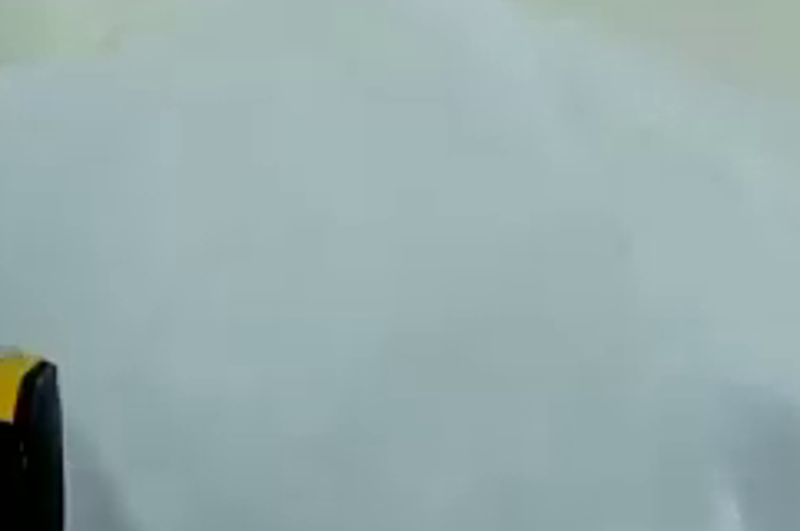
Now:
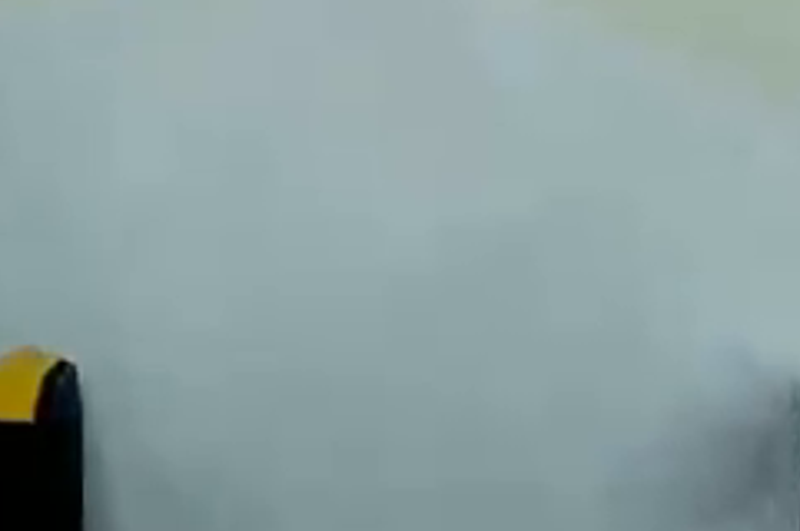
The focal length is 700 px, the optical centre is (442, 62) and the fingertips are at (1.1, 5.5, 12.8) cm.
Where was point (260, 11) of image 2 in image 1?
[273, 59]
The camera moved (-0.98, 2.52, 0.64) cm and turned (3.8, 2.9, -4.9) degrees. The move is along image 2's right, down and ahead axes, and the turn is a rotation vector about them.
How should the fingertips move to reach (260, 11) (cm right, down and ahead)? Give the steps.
Match in image 1: (273, 59)
Lens distortion: small
With the camera's turn undone = (273, 59) rotated by (-3.8, -2.9, 4.9) degrees = (234, 90)
Shift in y = 90 - 11 = 79 px
Pixels from centre = 90 - 62 = 28 px
Depth = (focal length * move down - pixels from centre * move ahead) / shift = (700 * 2.52 - 28 * 0.64) / 79 = (1764 - 17.92) / 79 = 1746.08 / 79 = 22.1 cm
Right of the camera: about -5.9 cm
Down from the camera: about -1.6 cm
Offset = (right, down, depth) - fingertips = (-5.9, -1.6, 22.1) - (1.1, 5.5, 12.8) = (-7.0, -7.1, 9.3) cm
Between the fingers? no
